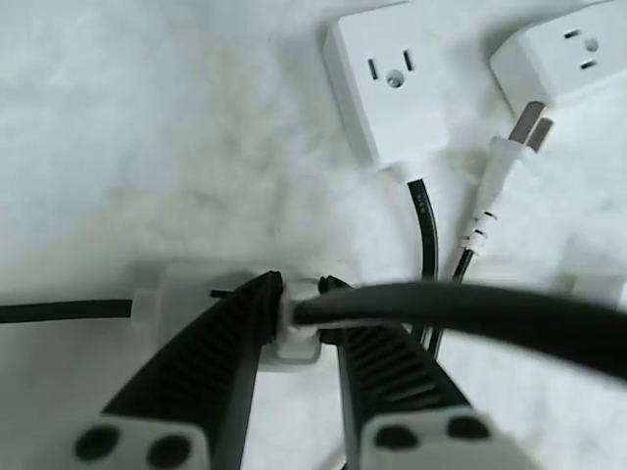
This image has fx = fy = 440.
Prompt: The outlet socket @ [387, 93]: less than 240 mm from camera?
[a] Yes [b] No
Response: a

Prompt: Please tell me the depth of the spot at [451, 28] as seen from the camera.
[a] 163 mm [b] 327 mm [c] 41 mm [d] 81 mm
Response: a

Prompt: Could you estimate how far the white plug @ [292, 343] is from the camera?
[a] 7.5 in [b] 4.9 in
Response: b

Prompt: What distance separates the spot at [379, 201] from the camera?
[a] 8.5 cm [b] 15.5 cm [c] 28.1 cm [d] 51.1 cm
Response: b

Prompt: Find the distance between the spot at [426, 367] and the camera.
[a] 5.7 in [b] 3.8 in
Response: b

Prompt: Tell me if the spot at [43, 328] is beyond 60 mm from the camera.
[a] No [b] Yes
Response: b

